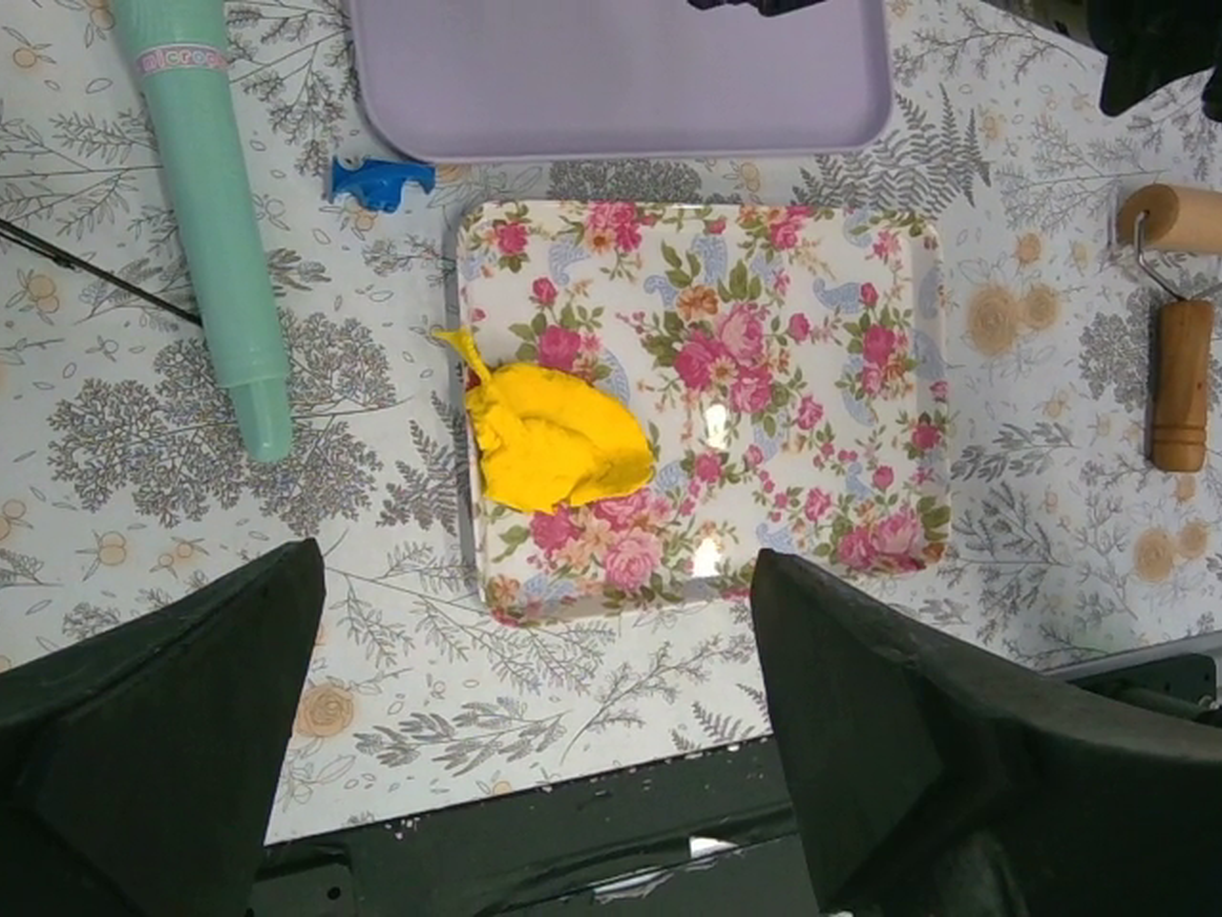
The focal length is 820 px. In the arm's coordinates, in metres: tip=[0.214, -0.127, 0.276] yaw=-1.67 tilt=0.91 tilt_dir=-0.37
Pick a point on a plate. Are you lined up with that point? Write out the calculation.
Plate: pixel (764, 344)
Going straight down, the gripper lands at: (362, 499)
Error right in the picture ≈ 0.222 m
Error up in the picture ≈ 0.085 m
Picture right, in the arm's axes = (cos(yaw), sin(yaw)) = (cos(-1.67), sin(-1.67)) = (-0.099, -0.995)
Picture up, in the arm's axes = (-sin(yaw), cos(yaw)) = (0.995, -0.099)
Move = error right × picture right + error up × picture up = 0.222 × (-0.099, -0.995) + 0.085 × (0.995, -0.099) = (0.063, -0.229) m
New position = tip + move = (0.214, -0.127) + (0.063, -0.229) = (0.277, -0.356) m
Length of the move = √(0.063² + (-0.229)²) = 0.238 m
Lined up (within 0.02 m)? 0.238 ≥ 0.02, so no
